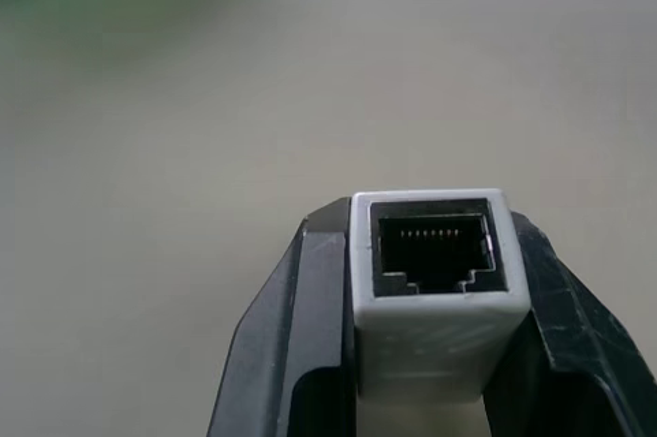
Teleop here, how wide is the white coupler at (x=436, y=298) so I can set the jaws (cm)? 2.2 cm.
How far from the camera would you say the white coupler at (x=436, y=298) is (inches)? 2.6 in.
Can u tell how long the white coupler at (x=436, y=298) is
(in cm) 3.1 cm.
